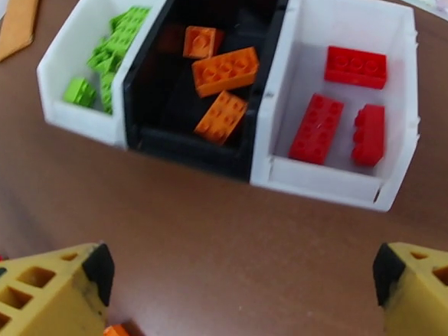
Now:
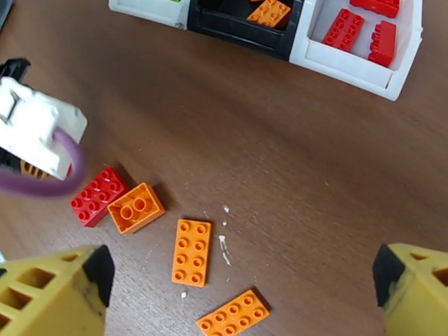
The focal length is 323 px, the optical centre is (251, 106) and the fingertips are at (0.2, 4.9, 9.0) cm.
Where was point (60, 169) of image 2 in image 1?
out of view
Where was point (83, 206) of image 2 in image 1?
out of view
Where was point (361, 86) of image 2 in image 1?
[343, 202]
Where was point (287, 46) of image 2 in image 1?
[245, 168]
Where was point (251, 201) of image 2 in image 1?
out of view
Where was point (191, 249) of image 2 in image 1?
out of view
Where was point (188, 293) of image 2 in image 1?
out of view
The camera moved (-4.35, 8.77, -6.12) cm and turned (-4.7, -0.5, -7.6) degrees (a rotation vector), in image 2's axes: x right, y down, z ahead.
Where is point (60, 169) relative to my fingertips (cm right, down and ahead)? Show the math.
Match in image 1: out of view, so can't triangulate
Depth by eye ≈ 16.5 cm
Right of the camera ≈ -11.6 cm
Down from the camera ≈ 3.8 cm
From the fingertips = (right, down, depth) - fingertips = (-11.6, 3.8, 16.5) - (0.2, 4.9, 9.0) = (-11.8, -1.1, 7.5) cm
Between the fingers? no
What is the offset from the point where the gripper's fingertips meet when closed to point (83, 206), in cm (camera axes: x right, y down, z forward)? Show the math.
Match in image 1: out of view, so can't triangulate
Depth by eye ≈ 28.1 cm
Right of the camera ≈ -17.1 cm
Down from the camera ≈ 10.1 cm
From the fingertips = (right, down, depth) - fingertips = (-17.1, 10.1, 28.1) - (0.2, 4.9, 9.0) = (-17.3, 5.2, 19.1) cm
Between the fingers? no
